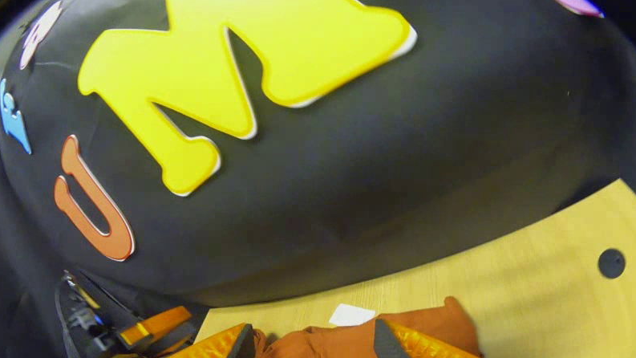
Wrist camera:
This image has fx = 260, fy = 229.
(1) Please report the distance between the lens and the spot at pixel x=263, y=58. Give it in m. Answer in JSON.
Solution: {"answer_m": 0.205}
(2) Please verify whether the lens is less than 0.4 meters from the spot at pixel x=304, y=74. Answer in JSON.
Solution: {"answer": true}
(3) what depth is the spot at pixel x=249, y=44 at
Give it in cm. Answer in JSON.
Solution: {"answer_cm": 19.8}
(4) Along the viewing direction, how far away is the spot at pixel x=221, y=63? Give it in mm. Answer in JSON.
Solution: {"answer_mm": 210}
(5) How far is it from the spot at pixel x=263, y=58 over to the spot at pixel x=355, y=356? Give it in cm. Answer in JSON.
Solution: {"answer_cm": 46.0}
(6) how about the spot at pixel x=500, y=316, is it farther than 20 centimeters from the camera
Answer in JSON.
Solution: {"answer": true}
